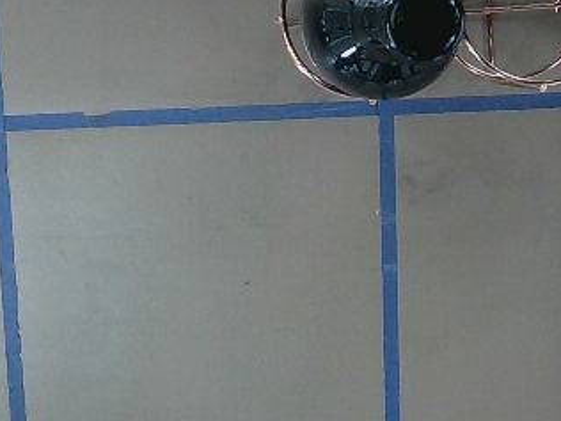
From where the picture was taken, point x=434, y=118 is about 0.516 metres away.
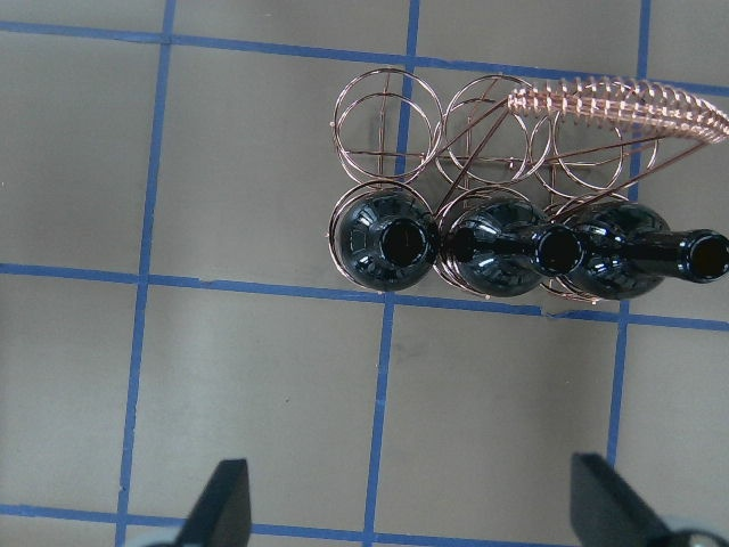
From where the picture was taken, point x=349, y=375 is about 0.524 metres away.
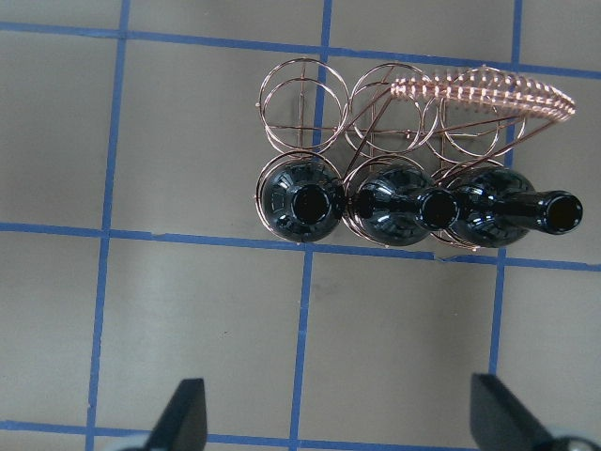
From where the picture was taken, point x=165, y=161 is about 0.519 metres away.
